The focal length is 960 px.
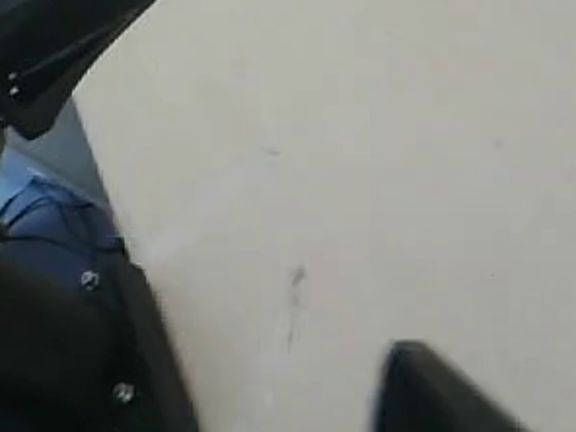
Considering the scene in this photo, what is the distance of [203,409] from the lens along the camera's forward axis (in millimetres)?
452

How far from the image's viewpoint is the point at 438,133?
1.469 feet

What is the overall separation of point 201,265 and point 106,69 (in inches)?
7.92

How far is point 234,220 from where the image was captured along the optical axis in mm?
498

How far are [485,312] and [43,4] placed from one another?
0.695 feet

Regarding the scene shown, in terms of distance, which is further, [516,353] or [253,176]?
[253,176]

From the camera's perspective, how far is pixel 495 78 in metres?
0.443

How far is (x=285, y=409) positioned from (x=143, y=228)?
0.154 meters

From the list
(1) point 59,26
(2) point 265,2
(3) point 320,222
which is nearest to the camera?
(1) point 59,26

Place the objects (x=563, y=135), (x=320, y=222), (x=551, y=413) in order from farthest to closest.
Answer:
(x=320, y=222)
(x=563, y=135)
(x=551, y=413)

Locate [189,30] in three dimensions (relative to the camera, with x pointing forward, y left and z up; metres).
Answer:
(0.597, 0.061, 0.117)

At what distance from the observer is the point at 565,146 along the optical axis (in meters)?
0.408

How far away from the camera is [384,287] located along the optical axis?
1.400 feet

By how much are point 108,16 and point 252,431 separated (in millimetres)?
210

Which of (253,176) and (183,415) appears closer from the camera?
(183,415)

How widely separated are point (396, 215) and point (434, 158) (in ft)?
0.101

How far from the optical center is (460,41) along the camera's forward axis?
0.465 m

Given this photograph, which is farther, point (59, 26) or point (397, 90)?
point (397, 90)

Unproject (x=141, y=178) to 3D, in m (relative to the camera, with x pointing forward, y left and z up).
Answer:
(0.557, 0.086, 0.022)

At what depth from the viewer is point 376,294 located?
427 millimetres

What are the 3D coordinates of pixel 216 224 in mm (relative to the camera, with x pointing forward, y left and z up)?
(503, 37, -5)

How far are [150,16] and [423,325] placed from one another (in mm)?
320

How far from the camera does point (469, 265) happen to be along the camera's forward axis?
40.8 centimetres
